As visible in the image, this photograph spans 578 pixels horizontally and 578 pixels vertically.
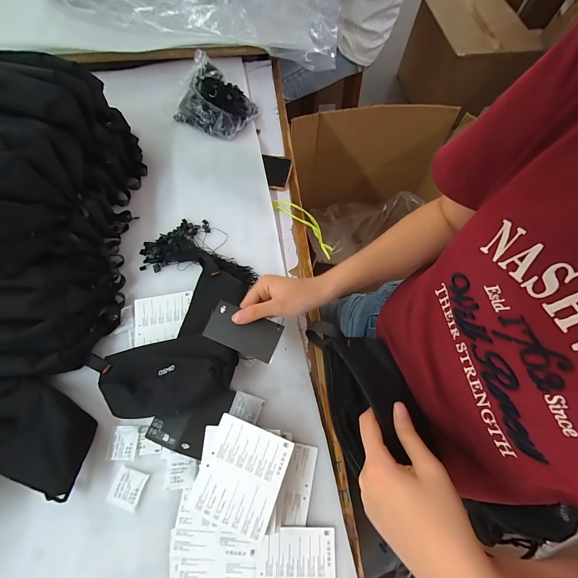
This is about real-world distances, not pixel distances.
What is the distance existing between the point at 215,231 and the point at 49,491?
0.40 metres

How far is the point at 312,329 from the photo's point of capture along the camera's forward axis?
12.63 inches

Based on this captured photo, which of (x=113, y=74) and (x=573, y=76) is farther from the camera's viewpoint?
(x=113, y=74)

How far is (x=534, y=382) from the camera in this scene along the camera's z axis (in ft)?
0.63

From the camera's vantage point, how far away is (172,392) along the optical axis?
337 mm

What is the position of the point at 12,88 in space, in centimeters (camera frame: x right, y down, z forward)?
(-37.5, -27.1, 36.3)

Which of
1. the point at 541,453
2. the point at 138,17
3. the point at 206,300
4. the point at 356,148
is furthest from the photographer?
the point at 356,148

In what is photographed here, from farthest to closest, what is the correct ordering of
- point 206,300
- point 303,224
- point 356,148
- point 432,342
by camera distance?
point 356,148 → point 303,224 → point 206,300 → point 432,342

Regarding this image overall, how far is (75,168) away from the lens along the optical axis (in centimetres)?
41.5

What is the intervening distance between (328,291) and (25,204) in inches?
16.03

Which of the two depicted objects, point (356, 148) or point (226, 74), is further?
point (356, 148)

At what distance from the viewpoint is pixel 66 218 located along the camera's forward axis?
0.38 meters

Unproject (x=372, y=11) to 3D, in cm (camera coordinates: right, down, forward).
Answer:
(24.2, -80.9, 78.0)

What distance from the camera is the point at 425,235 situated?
35.5 centimetres

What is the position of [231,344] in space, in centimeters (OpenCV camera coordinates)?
(-7.0, 6.7, 32.6)

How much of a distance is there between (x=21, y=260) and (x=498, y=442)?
1.868ft

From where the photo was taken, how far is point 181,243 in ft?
1.52

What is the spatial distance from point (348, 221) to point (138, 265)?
3.041 ft

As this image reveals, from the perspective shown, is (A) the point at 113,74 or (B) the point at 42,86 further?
(A) the point at 113,74

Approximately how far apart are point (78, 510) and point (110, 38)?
946 mm

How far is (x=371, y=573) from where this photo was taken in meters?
0.43

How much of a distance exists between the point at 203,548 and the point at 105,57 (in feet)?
3.04

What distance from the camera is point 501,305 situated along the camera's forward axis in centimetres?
20.9
